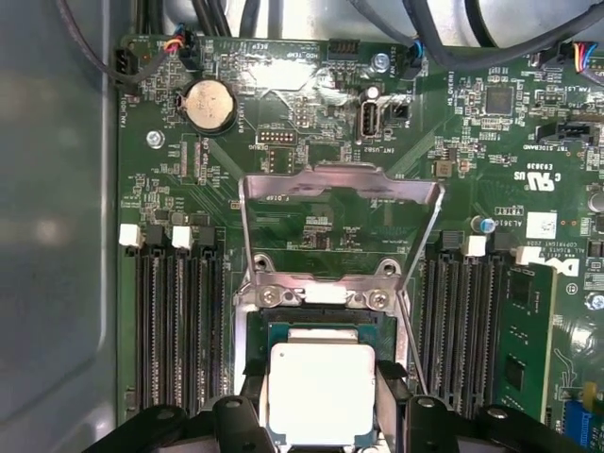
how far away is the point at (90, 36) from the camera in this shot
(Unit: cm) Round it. around 14 centimetres
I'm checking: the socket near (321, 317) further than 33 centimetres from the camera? no
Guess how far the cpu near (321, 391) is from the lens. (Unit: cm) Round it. around 15 centimetres
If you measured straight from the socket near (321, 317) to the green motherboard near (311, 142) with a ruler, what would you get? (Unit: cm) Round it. around 7 centimetres
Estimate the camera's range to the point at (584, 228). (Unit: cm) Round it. around 16 centimetres
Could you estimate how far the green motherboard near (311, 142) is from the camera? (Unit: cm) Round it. around 16 centimetres
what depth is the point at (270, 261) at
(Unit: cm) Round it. around 16 centimetres
